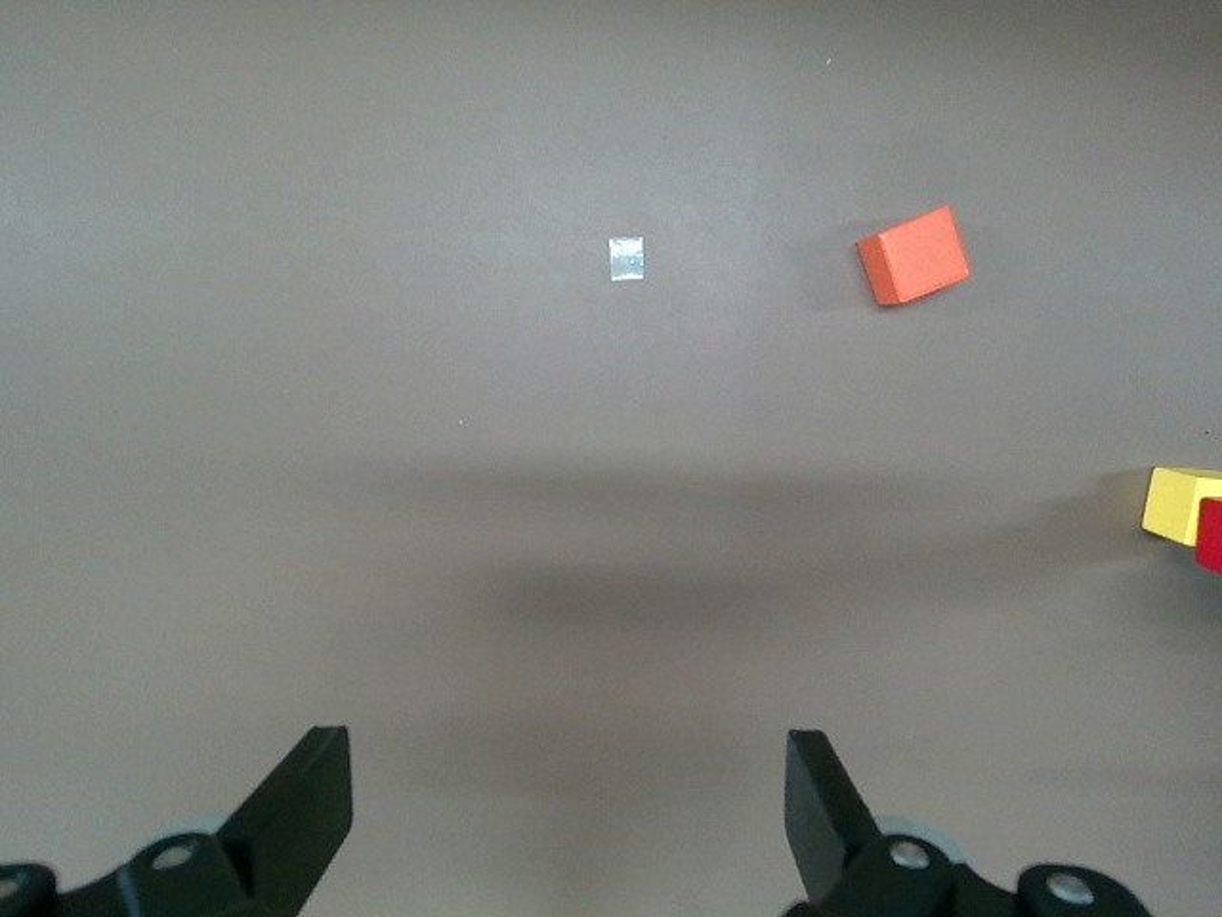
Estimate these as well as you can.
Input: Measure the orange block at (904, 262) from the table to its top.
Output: About 3.4 cm
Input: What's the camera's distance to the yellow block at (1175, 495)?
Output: About 53.5 cm
